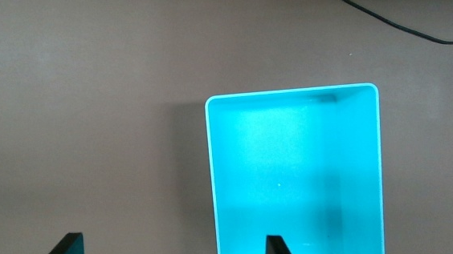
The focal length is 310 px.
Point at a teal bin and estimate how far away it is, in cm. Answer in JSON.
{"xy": [295, 152], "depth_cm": 52.5}
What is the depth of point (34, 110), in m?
0.499
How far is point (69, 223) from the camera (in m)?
0.514
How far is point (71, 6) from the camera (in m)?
0.492
